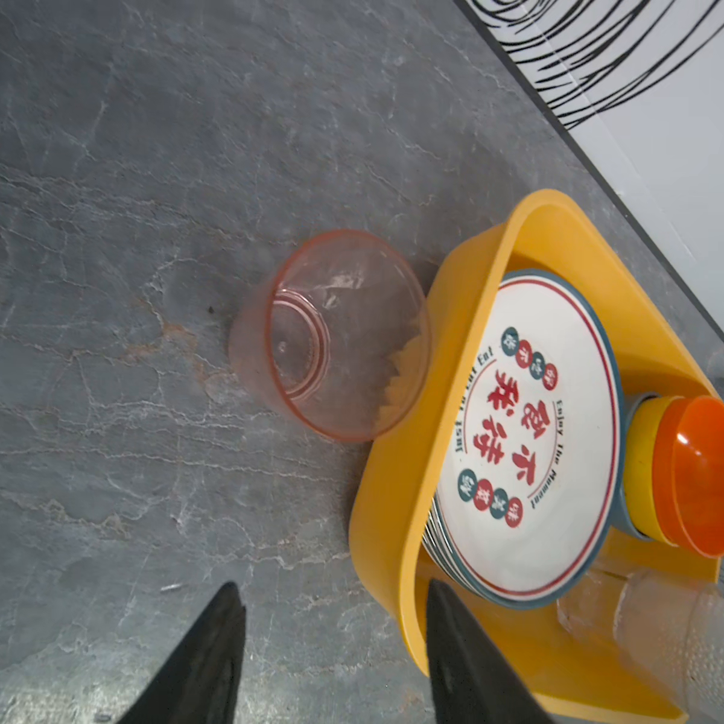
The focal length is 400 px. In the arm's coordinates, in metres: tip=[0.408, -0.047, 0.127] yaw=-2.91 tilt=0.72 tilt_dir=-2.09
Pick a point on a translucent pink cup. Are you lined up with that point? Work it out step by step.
Translucent pink cup: at (331, 327)
Going straight down, the gripper lands at: (203, 489)
Offset right in the picture ~ 0.070 m
Offset up in the picture ~ 0.078 m
Picture right, in the arm's axes = (cos(yaw), sin(yaw)) = (cos(-2.91), sin(-2.91)) = (-0.973, -0.230)
Picture up, in the arm's axes = (-sin(yaw), cos(yaw)) = (0.230, -0.973)
Move = offset right * picture right + offset up * picture up = 0.070 * (-0.973, -0.230) + 0.078 * (0.230, -0.973) = (-0.050, -0.092) m
Target = tip + move = (0.408, -0.047) + (-0.050, -0.092) = (0.358, -0.139) m
Length of the move = sqrt((-0.050)**2 + (-0.092)**2) = 0.105 m
Lined up (within 0.02 m)? 0.105 >= 0.02, so no
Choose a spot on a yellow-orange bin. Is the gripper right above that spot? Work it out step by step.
Yellow-orange bin: at (572, 242)
Going straight down, the gripper lands at: (203, 489)
Offset right in the picture ~ 0.206 m
Offset up in the picture ~ 0.130 m
Picture right, in the arm's axes = (cos(yaw), sin(yaw)) = (cos(-2.91), sin(-2.91)) = (-0.973, -0.230)
Picture up, in the arm's axes = (-sin(yaw), cos(yaw)) = (0.230, -0.973)
Move = offset right * picture right + offset up * picture up = 0.206 * (-0.973, -0.230) + 0.130 * (0.230, -0.973) = (-0.171, -0.174) m
Target = tip + move = (0.408, -0.047) + (-0.171, -0.174) = (0.237, -0.221) m
Length of the move = sqrt((-0.171)**2 + (-0.174)**2) = 0.244 m
Lined up (within 0.02 m)? 0.244 >= 0.02, so no
